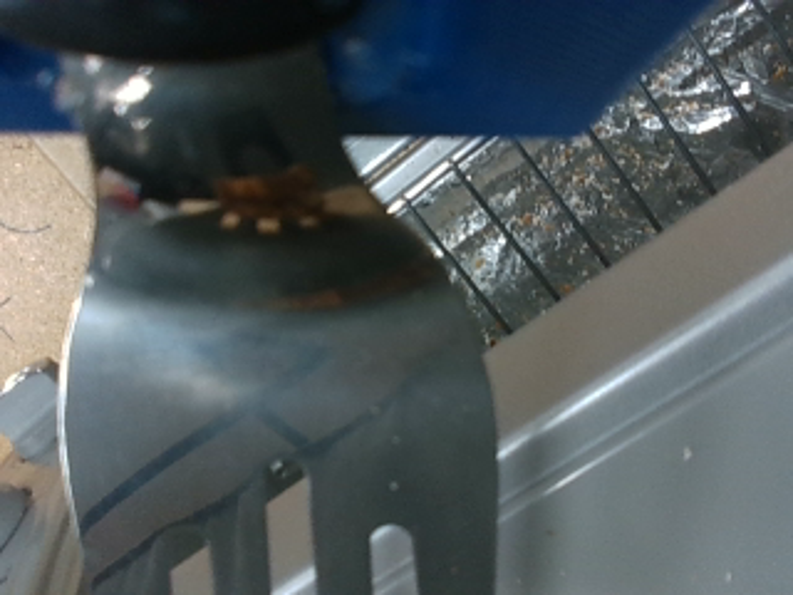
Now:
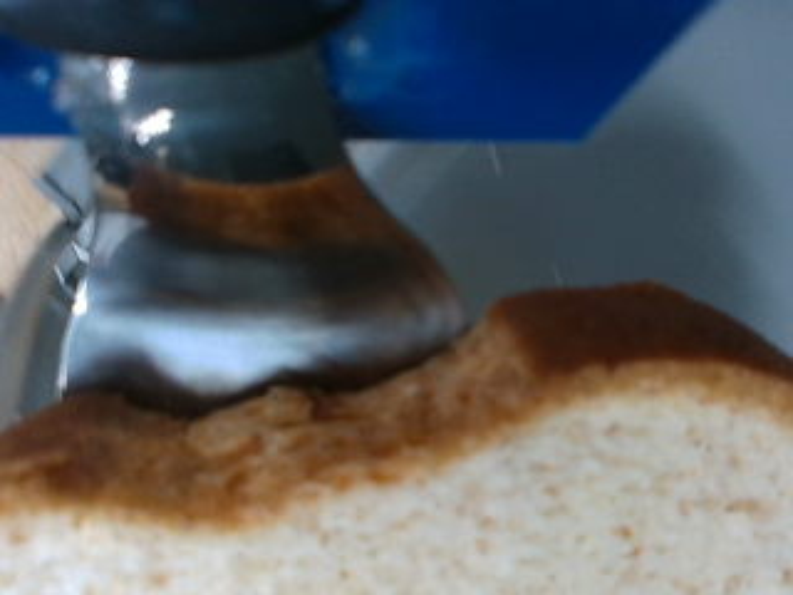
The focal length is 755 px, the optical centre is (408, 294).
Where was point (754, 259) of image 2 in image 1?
out of view
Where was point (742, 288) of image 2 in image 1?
out of view
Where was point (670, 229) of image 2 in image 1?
out of view
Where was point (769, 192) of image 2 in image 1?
out of view
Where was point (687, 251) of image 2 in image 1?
out of view
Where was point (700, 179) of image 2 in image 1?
out of view
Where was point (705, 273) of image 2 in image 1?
out of view
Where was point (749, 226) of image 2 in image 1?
out of view
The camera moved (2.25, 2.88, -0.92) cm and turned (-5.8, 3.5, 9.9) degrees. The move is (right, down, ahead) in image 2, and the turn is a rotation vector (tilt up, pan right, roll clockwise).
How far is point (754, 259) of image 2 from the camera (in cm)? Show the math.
In image 1: out of view, so can't triangulate
Depth ~ 14.7 cm
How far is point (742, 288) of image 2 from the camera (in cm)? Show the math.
In image 1: out of view, so can't triangulate
Depth ~ 15.0 cm
